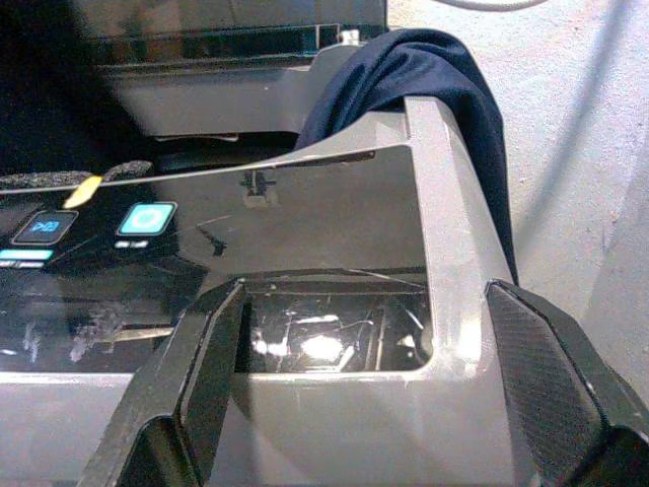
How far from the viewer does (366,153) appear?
0.553 feet

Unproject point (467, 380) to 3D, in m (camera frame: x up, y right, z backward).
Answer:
(-0.033, 0.033, -0.092)

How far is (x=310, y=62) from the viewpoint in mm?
365

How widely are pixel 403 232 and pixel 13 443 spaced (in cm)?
11.6

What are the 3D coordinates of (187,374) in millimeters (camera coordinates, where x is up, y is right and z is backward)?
(-24, -24, -71)

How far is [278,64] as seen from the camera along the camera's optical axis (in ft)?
1.240

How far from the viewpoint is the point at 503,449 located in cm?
9.2

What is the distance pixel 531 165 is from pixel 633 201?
118mm

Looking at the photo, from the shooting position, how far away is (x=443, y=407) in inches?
3.64

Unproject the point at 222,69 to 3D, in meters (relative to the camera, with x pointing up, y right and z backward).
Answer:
(0.163, -0.098, -0.393)

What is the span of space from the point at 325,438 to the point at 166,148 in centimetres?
40.3

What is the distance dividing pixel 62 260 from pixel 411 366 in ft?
0.413

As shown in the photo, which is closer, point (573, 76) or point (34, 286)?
point (34, 286)

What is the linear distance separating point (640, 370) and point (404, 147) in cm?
45.3

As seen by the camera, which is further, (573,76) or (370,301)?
(573,76)

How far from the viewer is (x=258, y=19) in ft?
1.270

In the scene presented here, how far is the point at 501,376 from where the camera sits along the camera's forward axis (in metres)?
0.095

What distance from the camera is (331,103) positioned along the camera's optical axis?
0.242m

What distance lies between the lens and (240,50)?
0.396m

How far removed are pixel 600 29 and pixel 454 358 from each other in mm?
533

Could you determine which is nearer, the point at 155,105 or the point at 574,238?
the point at 155,105

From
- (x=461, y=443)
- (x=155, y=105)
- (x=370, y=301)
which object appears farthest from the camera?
(x=155, y=105)

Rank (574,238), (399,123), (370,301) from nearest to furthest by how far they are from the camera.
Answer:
(370,301) → (399,123) → (574,238)
